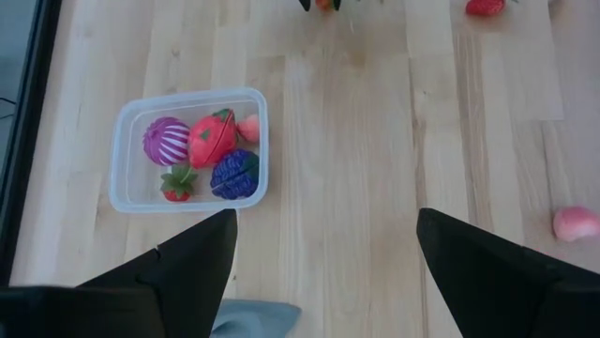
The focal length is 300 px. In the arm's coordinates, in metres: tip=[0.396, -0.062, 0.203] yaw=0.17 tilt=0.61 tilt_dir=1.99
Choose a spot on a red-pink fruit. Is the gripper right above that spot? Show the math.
Red-pink fruit: at (213, 138)
Where the gripper would land: (348, 238)
Offset right in the image ≈ -0.131 m
Offset up in the image ≈ 0.100 m
Image right, in the arm's axes = (cos(yaw), sin(yaw)) = (cos(0.17), sin(0.17)) = (0.986, 0.169)
Image up, in the arm's axes = (-sin(yaw), cos(yaw)) = (-0.169, 0.986)
Move = offset right · image right + offset up · image up = -0.131 · (0.986, 0.169) + 0.100 · (-0.169, 0.986) = (-0.146, 0.076) m
Goal = tip + move = (0.396, -0.062) + (-0.146, 0.076) = (0.250, 0.014) m
Length of the move = √((-0.146)² + 0.076²) = 0.165 m
Lined up (within 0.02 m)? 0.165 ≥ 0.02, so no
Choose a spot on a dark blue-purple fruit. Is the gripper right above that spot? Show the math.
Dark blue-purple fruit: at (234, 174)
Where the gripper would land: (348, 238)
Offset right in the image ≈ -0.106 m
Offset up in the image ≈ 0.061 m
Image right, in the arm's axes = (cos(yaw), sin(yaw)) = (cos(0.17), sin(0.17)) = (0.986, 0.169)
Image up, in the arm's axes = (-sin(yaw), cos(yaw)) = (-0.169, 0.986)
Move = offset right · image right + offset up · image up = -0.106 · (0.986, 0.169) + 0.061 · (-0.169, 0.986) = (-0.115, 0.042) m
Goal = tip + move = (0.396, -0.062) + (-0.115, 0.042) = (0.281, -0.020) m
Length of the move = √((-0.115)² + 0.042²) = 0.122 m
Lined up (within 0.02 m)? 0.122 ≥ 0.02, so no
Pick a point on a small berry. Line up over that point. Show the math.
Small berry: at (176, 183)
Where the gripper would land: (348, 238)
Offset right in the image ≈ -0.179 m
Offset up in the image ≈ 0.058 m
Image right, in the arm's axes = (cos(yaw), sin(yaw)) = (cos(0.17), sin(0.17)) = (0.986, 0.169)
Image up, in the arm's axes = (-sin(yaw), cos(yaw)) = (-0.169, 0.986)
Move = offset right · image right + offset up · image up = -0.179 · (0.986, 0.169) + 0.058 · (-0.169, 0.986) = (-0.186, 0.027) m
Goal = tip + move = (0.396, -0.062) + (-0.186, 0.027) = (0.210, -0.035) m
Length of the move = √((-0.186)² + 0.027²) = 0.188 m
Lined up before the move (within 0.02 m)? 0.188 ≥ 0.02, so no
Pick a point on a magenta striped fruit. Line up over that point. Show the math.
Magenta striped fruit: at (166, 141)
Where the gripper would land: (348, 238)
Offset right in the image ≈ -0.188 m
Offset up in the image ≈ 0.102 m
Image right, in the arm's axes = (cos(yaw), sin(yaw)) = (cos(0.17), sin(0.17)) = (0.986, 0.169)
Image up, in the arm's axes = (-sin(yaw), cos(yaw)) = (-0.169, 0.986)
Move = offset right · image right + offset up · image up = -0.188 · (0.986, 0.169) + 0.102 · (-0.169, 0.986) = (-0.203, 0.069) m
Goal = tip + move = (0.396, -0.062) + (-0.203, 0.069) = (0.193, 0.007) m
Length of the move = √((-0.203)² + 0.069²) = 0.214 m
Lined up before the move (within 0.02 m)? 0.214 ≥ 0.02, so no
